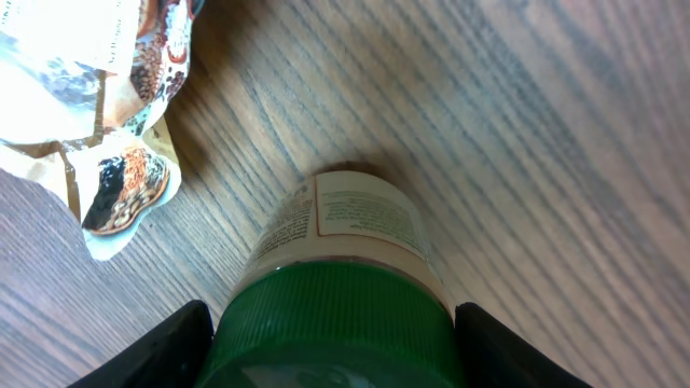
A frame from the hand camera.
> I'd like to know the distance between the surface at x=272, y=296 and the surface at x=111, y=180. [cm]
approx 10.9 centimetres
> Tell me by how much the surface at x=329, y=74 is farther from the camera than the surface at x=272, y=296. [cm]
About 6.3 centimetres further away.
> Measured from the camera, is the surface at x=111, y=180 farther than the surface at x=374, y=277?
yep
